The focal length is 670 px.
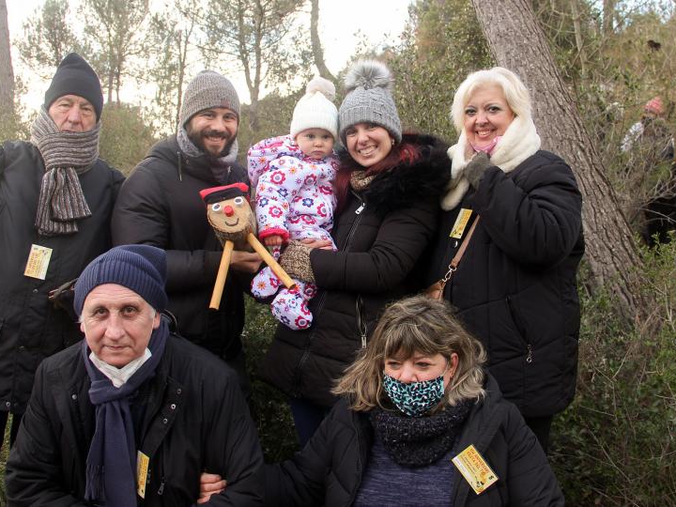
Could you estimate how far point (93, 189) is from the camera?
2984 mm

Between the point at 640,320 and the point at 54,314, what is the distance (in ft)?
10.6

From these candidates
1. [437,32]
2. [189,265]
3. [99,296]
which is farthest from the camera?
[437,32]

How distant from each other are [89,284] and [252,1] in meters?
12.8

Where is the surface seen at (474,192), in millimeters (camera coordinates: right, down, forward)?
(527, -237, 2565)

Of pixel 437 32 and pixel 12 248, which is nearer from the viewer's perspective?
pixel 12 248

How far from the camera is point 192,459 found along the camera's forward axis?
7.81 feet

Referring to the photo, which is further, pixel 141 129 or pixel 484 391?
pixel 141 129

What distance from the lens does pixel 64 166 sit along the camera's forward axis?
9.51 feet

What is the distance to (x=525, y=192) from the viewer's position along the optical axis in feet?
8.21

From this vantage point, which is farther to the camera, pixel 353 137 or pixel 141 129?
pixel 141 129

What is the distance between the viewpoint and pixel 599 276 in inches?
166

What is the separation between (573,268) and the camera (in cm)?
256

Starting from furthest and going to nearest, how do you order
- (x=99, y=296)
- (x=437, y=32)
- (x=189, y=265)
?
(x=437, y=32) → (x=189, y=265) → (x=99, y=296)

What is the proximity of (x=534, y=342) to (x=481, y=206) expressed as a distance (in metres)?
0.54

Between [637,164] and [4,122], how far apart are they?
8.75 meters

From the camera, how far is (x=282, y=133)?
31.1 ft

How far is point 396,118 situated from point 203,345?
1.30 m

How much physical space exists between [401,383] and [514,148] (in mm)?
1003

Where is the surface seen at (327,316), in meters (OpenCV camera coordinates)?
(-0.04, 0.26, 2.77)

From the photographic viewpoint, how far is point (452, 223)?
2.74 meters

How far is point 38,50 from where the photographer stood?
16.2 metres

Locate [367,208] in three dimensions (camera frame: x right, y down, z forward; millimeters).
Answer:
(126, -189, 2836)
